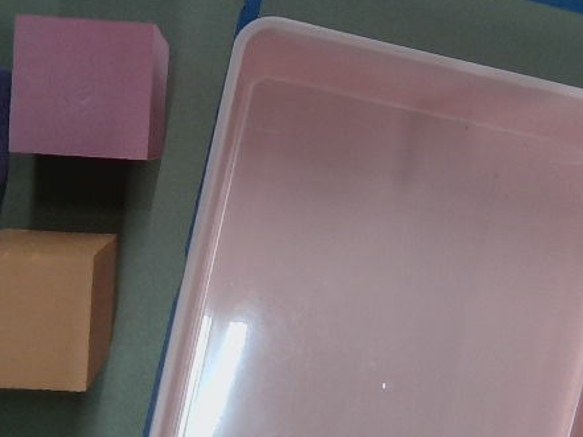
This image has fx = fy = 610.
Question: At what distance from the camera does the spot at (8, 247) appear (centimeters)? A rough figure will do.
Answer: 28 centimeters

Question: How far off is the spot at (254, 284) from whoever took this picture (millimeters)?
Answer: 339 millimeters

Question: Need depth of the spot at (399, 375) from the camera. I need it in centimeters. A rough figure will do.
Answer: 35 centimeters

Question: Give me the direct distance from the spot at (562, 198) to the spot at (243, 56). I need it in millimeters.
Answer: 212 millimeters

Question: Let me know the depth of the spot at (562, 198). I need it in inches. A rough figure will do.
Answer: 14 inches

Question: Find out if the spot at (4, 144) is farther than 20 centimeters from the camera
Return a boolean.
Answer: true

